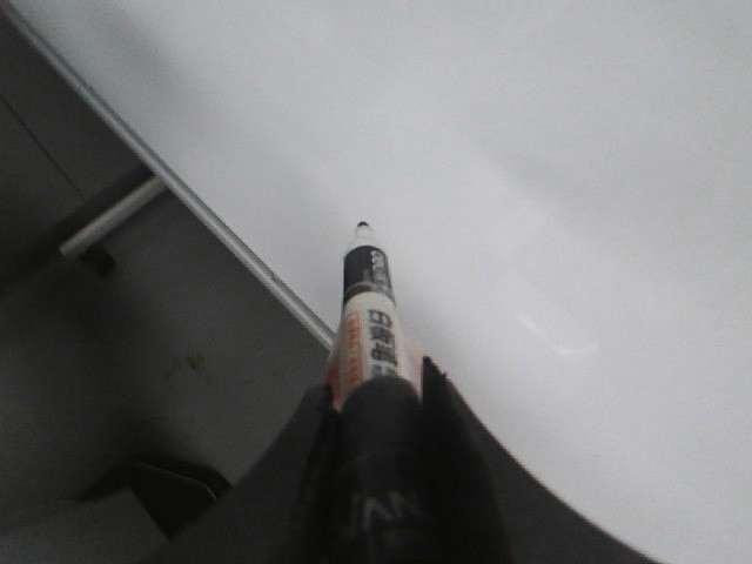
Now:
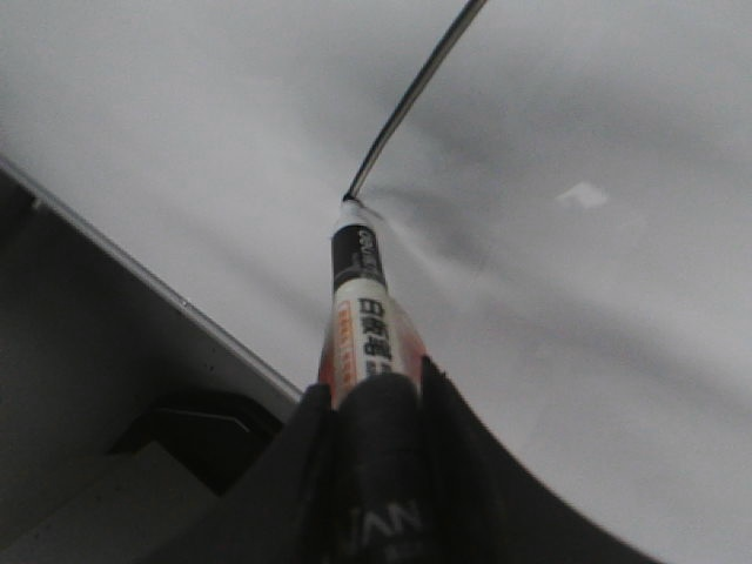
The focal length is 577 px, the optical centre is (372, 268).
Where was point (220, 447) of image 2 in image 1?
[186, 508]
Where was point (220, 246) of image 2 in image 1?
[340, 225]
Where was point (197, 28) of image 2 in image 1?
[394, 74]
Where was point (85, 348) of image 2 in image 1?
[69, 397]
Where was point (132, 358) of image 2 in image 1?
[112, 415]
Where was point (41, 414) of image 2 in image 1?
[6, 455]
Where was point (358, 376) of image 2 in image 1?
moved
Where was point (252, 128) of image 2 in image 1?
[406, 135]
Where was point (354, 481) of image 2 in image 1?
on the gripper
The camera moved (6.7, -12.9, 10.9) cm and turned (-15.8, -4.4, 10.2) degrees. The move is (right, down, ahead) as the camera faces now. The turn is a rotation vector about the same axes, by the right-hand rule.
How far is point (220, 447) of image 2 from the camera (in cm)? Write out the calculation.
Same point in image 1: (186, 508)
Lens distortion: small
With the camera's turn undone = (186, 508) rotated by (15.8, 4.4, -10.2) degrees = (273, 357)
Shift in y = 357 - 447 = -90 px
Pixels from centre = 357 - 268 = 89 px
Depth = (focal length * move down - pixels from centre * move ahead) / shift = (577 * (-12.9) - 89 * 10.9) / (-90) = (-7443.3 - 970.1) / (-90) = -8413.4 / (-90) = 93.5 cm
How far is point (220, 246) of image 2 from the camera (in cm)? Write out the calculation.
Same point in image 1: (340, 225)
Lens distortion: small
With the camera's turn undone = (340, 225) rotated by (15.8, 4.4, -10.2) degrees = (362, 61)
Shift in y = 61 - 246 = -185 px
Pixels from centre = 61 - 268 = -207 px
Depth = (focal length * move down - pixels from centre * move ahead) / shift = (577 * (-12.9) - (-207) * 10.9) / (-185) = (-7443.3 - (-2256.3)) / (-185) = -5187 / (-185) = 28.0 cm
